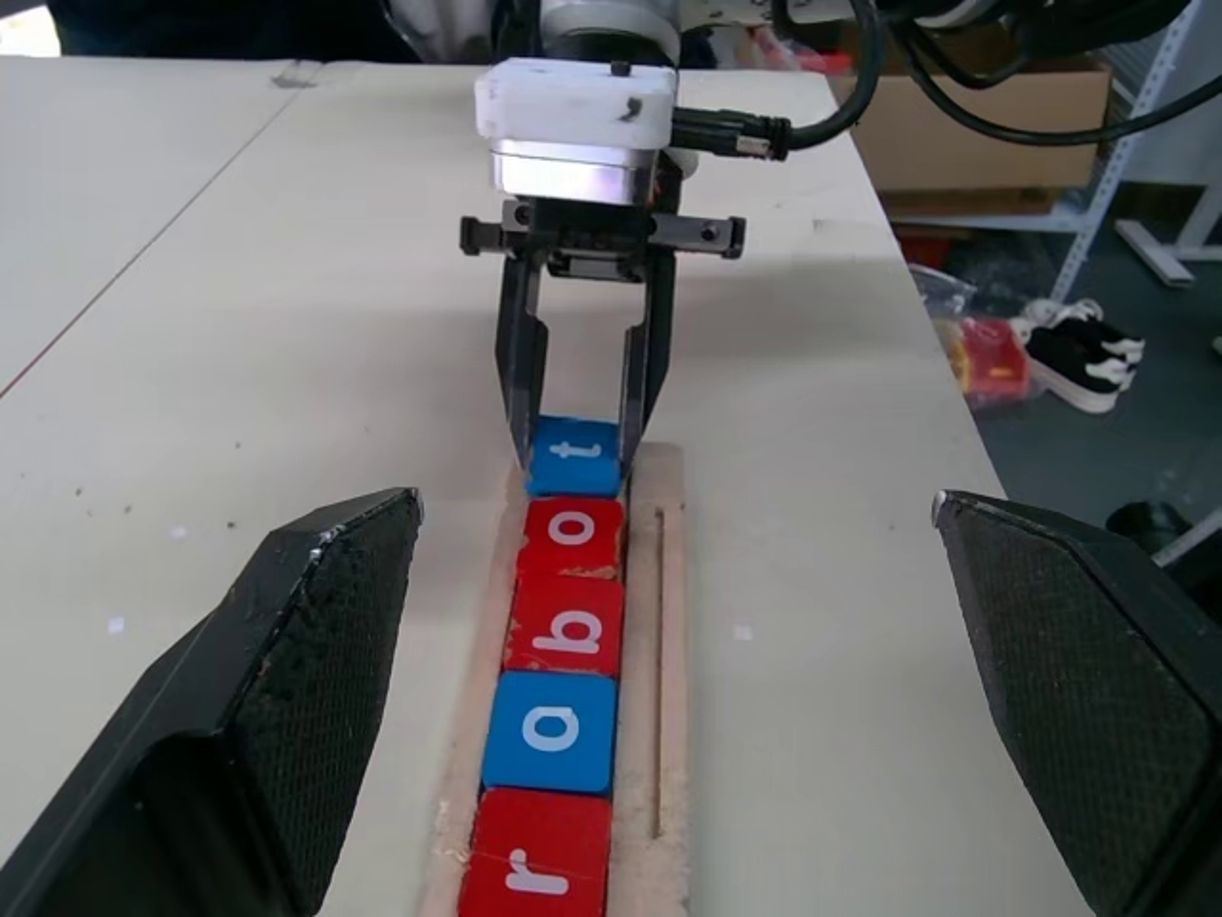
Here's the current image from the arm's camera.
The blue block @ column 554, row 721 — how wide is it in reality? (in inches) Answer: 1.2 in
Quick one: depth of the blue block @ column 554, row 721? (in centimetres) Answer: 18.9 cm
